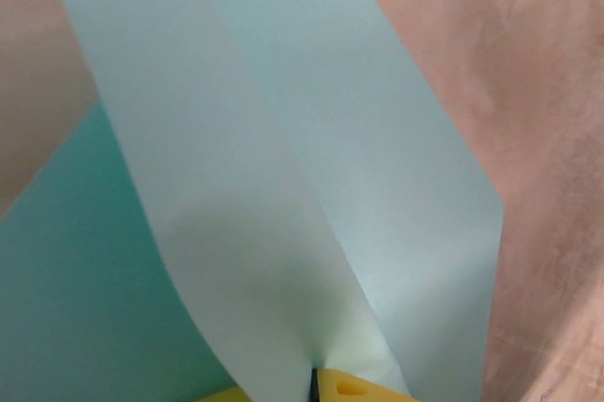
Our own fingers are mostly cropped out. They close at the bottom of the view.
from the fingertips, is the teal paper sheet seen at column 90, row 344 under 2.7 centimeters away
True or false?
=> False
